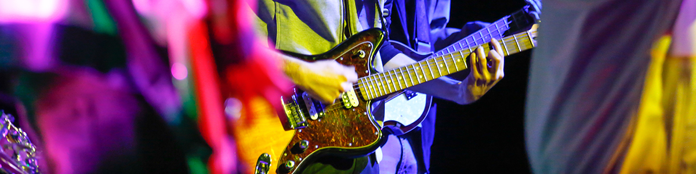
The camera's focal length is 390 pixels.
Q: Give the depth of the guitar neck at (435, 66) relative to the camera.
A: 104.9 cm
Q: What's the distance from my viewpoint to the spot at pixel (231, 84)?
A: 93.4 cm
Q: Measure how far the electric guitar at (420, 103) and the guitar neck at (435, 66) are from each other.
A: 11.7 cm
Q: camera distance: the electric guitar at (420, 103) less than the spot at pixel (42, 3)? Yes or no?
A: no
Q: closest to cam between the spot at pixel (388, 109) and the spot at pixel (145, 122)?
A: the spot at pixel (145, 122)
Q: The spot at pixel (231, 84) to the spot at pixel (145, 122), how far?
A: 20.1 cm
